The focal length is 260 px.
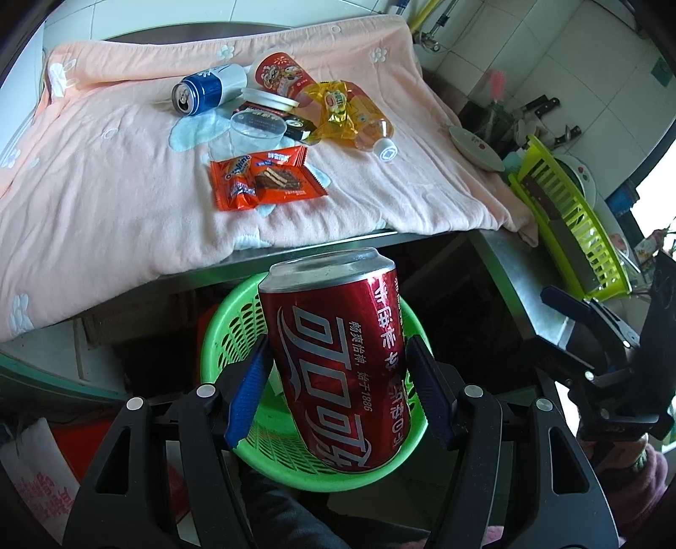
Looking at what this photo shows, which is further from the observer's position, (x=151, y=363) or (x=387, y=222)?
(x=151, y=363)

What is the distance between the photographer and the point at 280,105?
1.012ft

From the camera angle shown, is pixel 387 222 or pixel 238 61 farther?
pixel 238 61

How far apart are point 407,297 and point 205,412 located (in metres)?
0.611

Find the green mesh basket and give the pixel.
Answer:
(228, 330)

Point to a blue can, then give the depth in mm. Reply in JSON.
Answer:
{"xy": [207, 89], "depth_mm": 254}

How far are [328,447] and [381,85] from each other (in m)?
0.686

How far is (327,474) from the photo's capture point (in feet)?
0.696

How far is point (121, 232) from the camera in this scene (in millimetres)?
169

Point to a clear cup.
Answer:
[256,131]

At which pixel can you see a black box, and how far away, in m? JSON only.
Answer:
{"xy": [296, 125], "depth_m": 0.314}

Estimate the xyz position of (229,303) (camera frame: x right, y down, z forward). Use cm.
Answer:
(-11.5, 3.1, 25.4)

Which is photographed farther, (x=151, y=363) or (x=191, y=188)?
(x=151, y=363)

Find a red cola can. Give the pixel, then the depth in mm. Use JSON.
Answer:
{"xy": [338, 359], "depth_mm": 95}

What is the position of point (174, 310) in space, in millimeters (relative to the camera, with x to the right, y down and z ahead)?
(-432, 99, 577)

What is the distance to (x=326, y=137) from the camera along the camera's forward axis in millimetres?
342

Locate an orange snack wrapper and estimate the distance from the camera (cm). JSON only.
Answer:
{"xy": [266, 178], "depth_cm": 23.3}

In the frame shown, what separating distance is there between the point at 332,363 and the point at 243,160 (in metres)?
0.224

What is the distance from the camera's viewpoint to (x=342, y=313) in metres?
0.093

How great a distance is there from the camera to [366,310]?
0.094m

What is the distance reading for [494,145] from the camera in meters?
0.640

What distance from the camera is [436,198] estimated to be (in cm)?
36.9

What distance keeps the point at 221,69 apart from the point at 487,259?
20.79 inches
